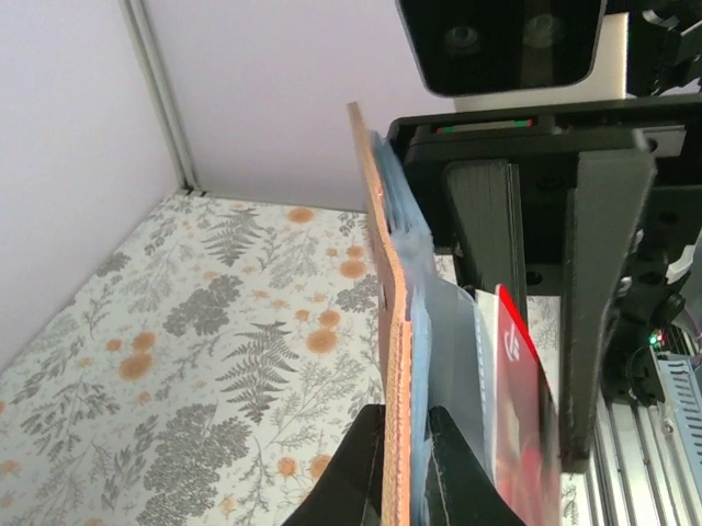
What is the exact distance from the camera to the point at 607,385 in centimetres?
55.7

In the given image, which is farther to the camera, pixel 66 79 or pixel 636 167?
pixel 66 79

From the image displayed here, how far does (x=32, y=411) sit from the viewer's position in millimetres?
595

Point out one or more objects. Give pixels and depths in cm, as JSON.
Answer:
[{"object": "tan cover", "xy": [395, 317], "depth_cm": 8.6}]

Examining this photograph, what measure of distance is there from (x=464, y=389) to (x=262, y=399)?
0.530m

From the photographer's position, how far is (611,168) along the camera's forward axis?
117 mm

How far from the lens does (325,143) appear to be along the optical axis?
0.867 metres

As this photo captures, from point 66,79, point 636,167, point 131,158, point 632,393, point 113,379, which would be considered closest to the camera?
point 636,167

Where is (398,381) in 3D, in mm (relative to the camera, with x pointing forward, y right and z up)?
(76, 8, -19)

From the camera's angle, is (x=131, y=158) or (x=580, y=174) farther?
(x=131, y=158)

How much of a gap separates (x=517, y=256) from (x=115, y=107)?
0.814 metres

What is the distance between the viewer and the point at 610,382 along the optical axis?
1.822 feet

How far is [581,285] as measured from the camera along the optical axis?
110 millimetres

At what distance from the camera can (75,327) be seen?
0.692m

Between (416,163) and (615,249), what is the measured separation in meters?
0.061

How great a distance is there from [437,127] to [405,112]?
0.679m

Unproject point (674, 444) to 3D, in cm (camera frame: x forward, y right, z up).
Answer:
(49.8, 36.3, -20.5)

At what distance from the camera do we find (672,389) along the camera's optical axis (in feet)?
1.799
